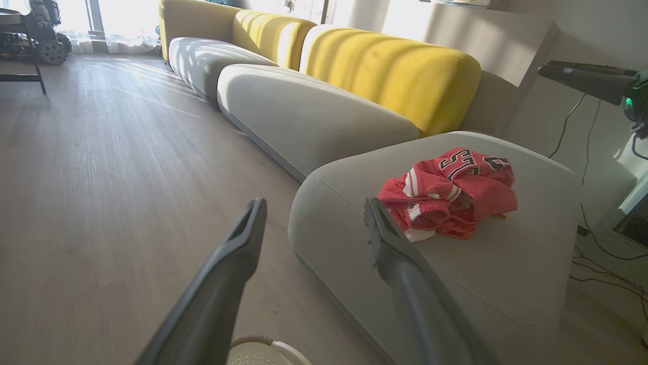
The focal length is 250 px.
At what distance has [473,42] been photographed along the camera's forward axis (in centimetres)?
117.0

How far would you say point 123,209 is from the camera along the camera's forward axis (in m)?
0.821

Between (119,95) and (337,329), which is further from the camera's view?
(119,95)

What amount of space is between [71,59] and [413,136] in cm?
316.4

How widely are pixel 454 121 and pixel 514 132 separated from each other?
1.280 feet

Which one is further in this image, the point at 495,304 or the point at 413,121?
the point at 413,121

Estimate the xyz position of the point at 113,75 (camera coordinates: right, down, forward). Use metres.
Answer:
(-1.743, -0.828, 2.013)

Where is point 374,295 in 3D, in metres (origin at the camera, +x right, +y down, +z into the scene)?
(0.101, 0.233, 0.479)

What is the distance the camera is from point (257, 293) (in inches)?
25.96

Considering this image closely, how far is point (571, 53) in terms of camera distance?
103.0 cm

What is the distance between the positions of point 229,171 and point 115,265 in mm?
561

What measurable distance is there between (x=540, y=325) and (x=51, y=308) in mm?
954

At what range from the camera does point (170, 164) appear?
3.568ft

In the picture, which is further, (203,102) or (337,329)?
(203,102)

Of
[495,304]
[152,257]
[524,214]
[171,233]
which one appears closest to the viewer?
[495,304]

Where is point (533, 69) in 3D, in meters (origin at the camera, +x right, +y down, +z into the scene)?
(0.945, -0.472, 1.069)

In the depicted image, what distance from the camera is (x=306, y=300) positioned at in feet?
2.182

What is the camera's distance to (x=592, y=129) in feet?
3.396

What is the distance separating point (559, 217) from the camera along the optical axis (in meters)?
0.586

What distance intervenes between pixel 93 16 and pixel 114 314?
348.0cm

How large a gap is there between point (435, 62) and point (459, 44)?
276 mm

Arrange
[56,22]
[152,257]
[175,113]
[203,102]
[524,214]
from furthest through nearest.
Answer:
[56,22], [203,102], [175,113], [152,257], [524,214]

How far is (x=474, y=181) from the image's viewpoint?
1.358 feet
